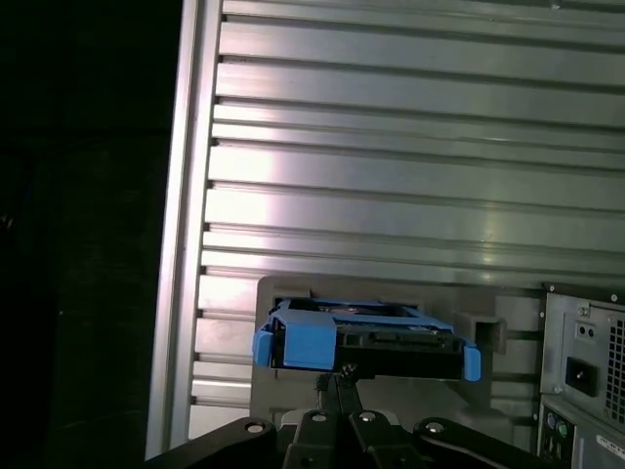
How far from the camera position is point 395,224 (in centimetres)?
36.0

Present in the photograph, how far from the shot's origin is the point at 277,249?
359 mm

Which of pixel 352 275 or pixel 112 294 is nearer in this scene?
pixel 352 275

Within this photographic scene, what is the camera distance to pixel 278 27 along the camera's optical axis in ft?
1.191

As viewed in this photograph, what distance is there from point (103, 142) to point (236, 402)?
3.610ft

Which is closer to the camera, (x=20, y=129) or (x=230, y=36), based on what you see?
(x=230, y=36)

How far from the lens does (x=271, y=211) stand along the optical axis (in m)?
0.360

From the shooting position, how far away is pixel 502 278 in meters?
0.360

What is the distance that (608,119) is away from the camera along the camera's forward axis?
1.199 ft

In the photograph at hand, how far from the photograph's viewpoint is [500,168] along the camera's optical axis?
14.29 inches

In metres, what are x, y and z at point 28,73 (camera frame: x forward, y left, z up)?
(1.175, 0.874, 0.508)

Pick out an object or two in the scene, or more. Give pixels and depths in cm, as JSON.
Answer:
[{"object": "disk", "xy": [366, 337], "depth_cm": 20.3}]

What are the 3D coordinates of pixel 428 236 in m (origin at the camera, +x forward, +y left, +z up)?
(0.361, -0.108, 0.002)

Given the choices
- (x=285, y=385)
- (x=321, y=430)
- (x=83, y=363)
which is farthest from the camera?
(x=83, y=363)

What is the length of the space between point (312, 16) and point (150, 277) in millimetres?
1004

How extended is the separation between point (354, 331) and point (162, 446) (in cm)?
25.6

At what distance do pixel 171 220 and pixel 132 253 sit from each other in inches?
36.36

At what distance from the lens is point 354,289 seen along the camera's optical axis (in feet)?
1.164
